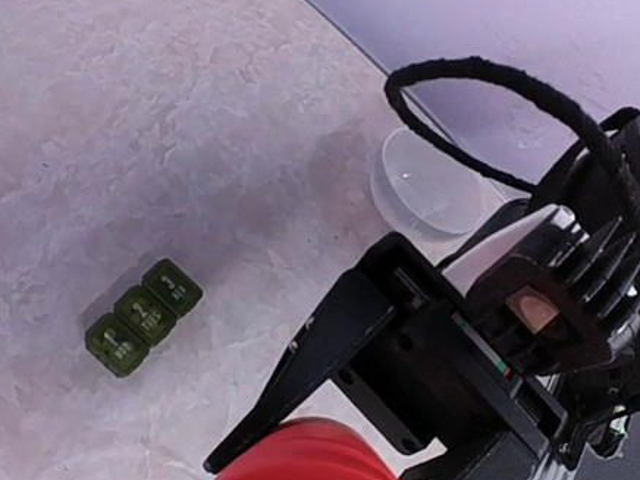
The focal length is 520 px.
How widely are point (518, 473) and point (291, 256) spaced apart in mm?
315

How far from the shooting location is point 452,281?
0.184m

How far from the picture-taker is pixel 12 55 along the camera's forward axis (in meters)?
0.403

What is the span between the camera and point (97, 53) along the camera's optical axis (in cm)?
44.7

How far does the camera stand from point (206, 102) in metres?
0.480

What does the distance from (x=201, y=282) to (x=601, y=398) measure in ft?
1.426

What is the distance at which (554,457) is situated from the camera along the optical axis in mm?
484

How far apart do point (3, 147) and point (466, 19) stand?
0.545 meters

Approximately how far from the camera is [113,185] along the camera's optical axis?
15.68 inches

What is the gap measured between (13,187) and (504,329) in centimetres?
36.9

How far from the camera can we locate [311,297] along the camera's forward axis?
43.8 centimetres

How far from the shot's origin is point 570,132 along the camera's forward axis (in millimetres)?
609

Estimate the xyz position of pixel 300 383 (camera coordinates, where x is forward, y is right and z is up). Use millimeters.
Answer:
(156, -6, -44)

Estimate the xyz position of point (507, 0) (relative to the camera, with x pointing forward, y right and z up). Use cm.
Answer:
(56.0, 22.9, 29.2)

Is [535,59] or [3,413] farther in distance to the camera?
[535,59]

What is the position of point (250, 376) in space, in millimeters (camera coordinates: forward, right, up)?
(381, -52, -103)

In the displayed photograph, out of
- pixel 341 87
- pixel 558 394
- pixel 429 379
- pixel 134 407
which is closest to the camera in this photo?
pixel 429 379

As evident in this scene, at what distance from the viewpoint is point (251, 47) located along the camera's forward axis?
0.543 meters

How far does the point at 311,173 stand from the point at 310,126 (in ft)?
0.196

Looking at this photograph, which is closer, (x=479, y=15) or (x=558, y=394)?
(x=558, y=394)

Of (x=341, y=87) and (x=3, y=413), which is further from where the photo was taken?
(x=341, y=87)

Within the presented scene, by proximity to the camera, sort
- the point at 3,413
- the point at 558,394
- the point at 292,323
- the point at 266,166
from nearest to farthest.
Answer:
the point at 3,413 → the point at 292,323 → the point at 266,166 → the point at 558,394

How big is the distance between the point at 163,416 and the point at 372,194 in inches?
11.76
